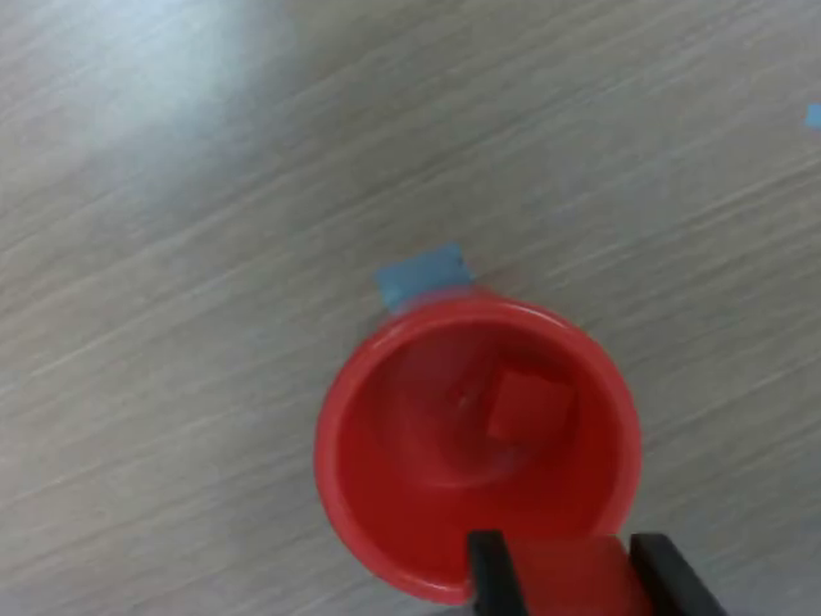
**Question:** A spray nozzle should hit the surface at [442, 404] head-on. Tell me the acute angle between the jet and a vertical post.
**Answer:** about 1 degree

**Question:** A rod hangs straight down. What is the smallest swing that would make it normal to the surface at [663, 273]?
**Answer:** about 0 degrees

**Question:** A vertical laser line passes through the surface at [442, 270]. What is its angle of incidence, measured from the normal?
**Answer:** about 2 degrees

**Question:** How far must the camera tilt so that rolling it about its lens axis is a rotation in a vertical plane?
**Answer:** about 78 degrees

